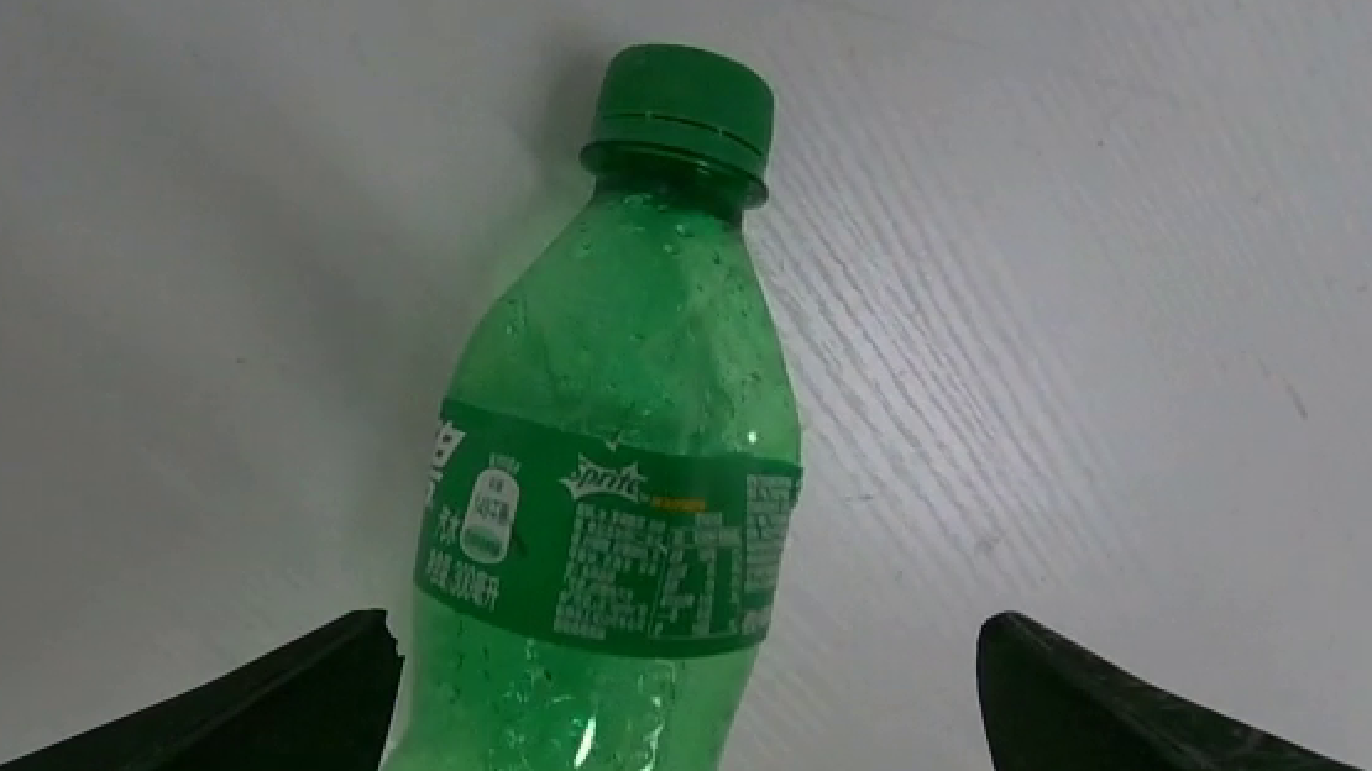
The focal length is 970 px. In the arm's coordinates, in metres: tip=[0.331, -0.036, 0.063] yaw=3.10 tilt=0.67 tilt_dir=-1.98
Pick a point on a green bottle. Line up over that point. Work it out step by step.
Green bottle: pixel (619, 443)
Going straight down, the gripper lands at: (683, 630)
Offset right in the image ≈ -0.009 m
Offset up in the image ≈ 0.030 m
Image right, in the arm's axes = (cos(yaw), sin(yaw)) = (cos(3.10), sin(3.10)) = (-0.999, 0.042)
Image up, in the arm's axes = (-sin(yaw), cos(yaw)) = (-0.042, -0.999)
Move = offset right * image right + offset up * image up = -0.009 * (-0.999, 0.042) + 0.030 * (-0.042, -0.999) = (0.008, -0.030) m
Goal = tip + move = (0.331, -0.036) + (0.008, -0.030) = (0.339, -0.066) m
Length of the move = sqrt(0.008^2 + (-0.030)^2) = 0.031 m
Lined up to begin with (within 0.02 m)? 0.031 >= 0.02, so no
